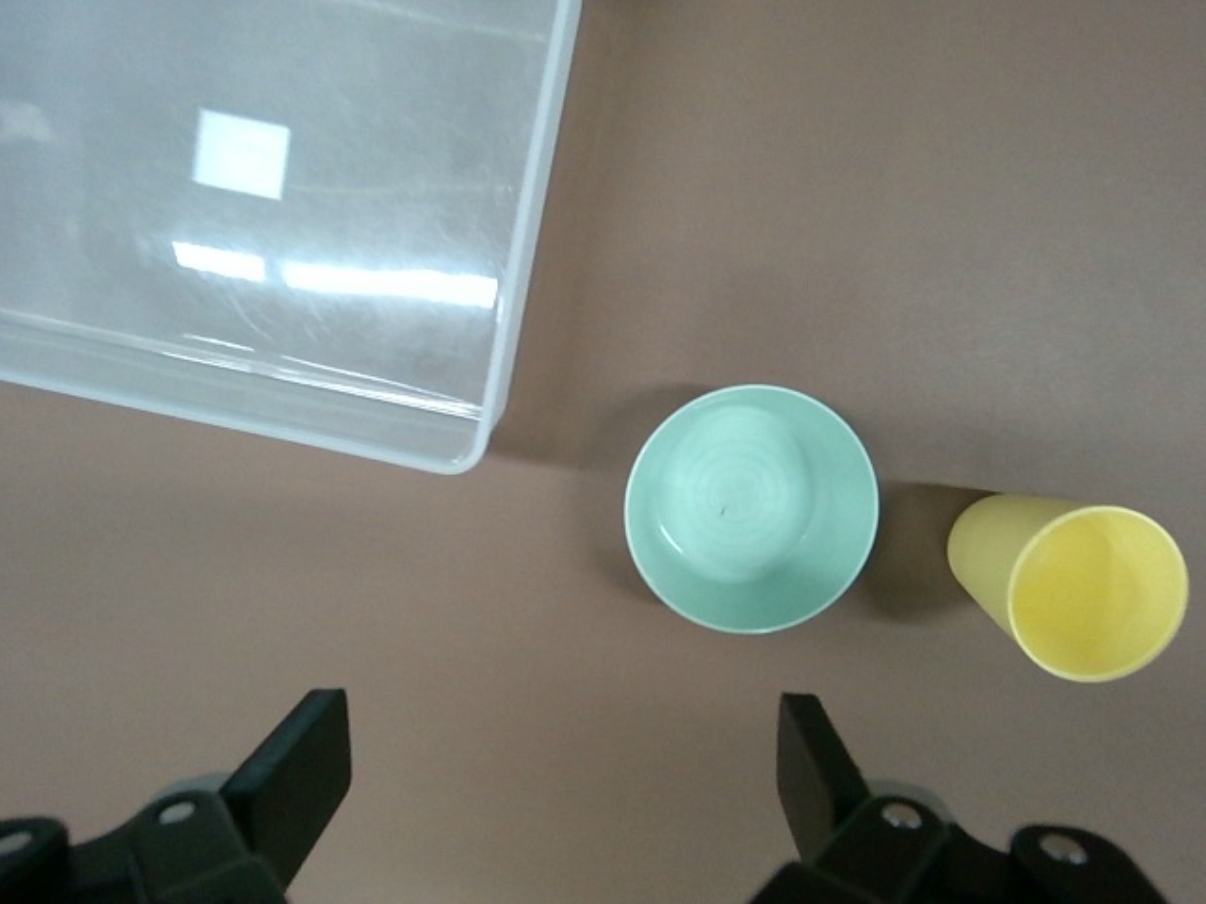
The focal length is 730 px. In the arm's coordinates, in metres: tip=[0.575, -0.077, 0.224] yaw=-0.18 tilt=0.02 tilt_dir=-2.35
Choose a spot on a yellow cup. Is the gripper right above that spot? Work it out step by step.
Yellow cup: pixel (1082, 582)
Spot straight below the gripper: (595, 532)
Error right in the image ≈ 0.240 m
Error up in the image ≈ -0.023 m
Image right, in the arm's axes = (cos(yaw), sin(yaw)) = (cos(-0.18), sin(-0.18)) = (0.984, -0.179)
Image up, in the arm's axes = (-sin(yaw), cos(yaw)) = (0.179, 0.984)
Move = error right × image right + error up × image up = 0.240 × (0.984, -0.179) + (-0.023) × (0.179, 0.984) = (0.232, -0.066) m
Goal = tip + move = (0.575, -0.077) + (0.232, -0.066) = (0.807, -0.143) m
Length of the move = √(0.232² + (-0.066)²) = 0.241 m
Lined up (within 0.02 m)? 0.241 ≥ 0.02, so no
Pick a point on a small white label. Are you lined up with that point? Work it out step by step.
Small white label: pixel (240, 151)
Spot straight below the gripper: (595, 532)
Error right in the image ≈ -0.172 m
Error up in the image ≈ 0.197 m
Image right, in the arm's axes = (cos(yaw), sin(yaw)) = (cos(-0.18), sin(-0.18)) = (0.984, -0.179)
Image up, in the arm's axes = (-sin(yaw), cos(yaw)) = (0.179, 0.984)
Move = error right × image right + error up × image up = -0.172 × (0.984, -0.179) + 0.197 × (0.179, 0.984) = (-0.134, 0.225) m
Goal = tip + move = (0.575, -0.077) + (-0.134, 0.225) = (0.441, 0.148) m
Length of the move = √((-0.134)² + 0.225²) = 0.262 m
Lined up (within 0.02 m)? 0.262 ≥ 0.02, so no
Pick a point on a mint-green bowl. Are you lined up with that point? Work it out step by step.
Mint-green bowl: pixel (750, 503)
Spot straight below the gripper: (595, 532)
Error right in the image ≈ 0.082 m
Error up in the image ≈ 0.015 m
Image right, in the arm's axes = (cos(yaw), sin(yaw)) = (cos(-0.18), sin(-0.18)) = (0.984, -0.179)
Image up, in the arm's axes = (-sin(yaw), cos(yaw)) = (0.179, 0.984)
Move = error right × image right + error up × image up = 0.082 × (0.984, -0.179) + 0.015 × (0.179, 0.984) = (0.083, 0.000) m
Goal = tip + move = (0.575, -0.077) + (0.083, 0.000) = (0.658, -0.077) m
Length of the move = √(0.083² + 0.000²) = 0.083 m
Lined up (within 0.02 m)? 0.083 ≥ 0.02, so no
